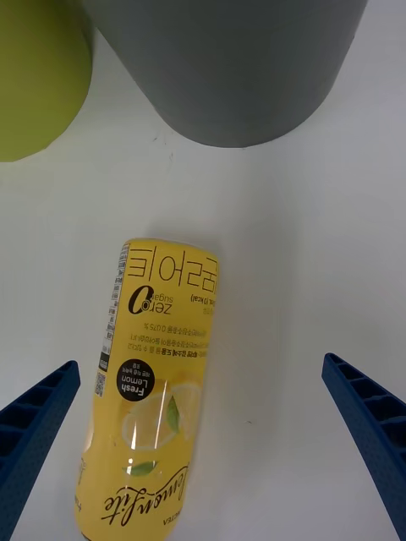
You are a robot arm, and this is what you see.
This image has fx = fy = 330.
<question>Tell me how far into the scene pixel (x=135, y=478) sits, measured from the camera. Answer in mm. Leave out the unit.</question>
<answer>169</answer>
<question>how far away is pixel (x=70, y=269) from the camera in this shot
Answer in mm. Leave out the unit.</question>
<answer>266</answer>
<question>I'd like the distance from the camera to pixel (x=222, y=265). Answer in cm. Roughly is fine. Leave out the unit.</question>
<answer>24</answer>
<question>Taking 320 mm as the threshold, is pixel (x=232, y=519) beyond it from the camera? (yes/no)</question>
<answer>no</answer>
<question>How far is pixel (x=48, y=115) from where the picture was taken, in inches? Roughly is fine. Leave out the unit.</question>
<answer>10</answer>
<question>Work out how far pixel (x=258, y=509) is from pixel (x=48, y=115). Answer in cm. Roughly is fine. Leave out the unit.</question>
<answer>33</answer>
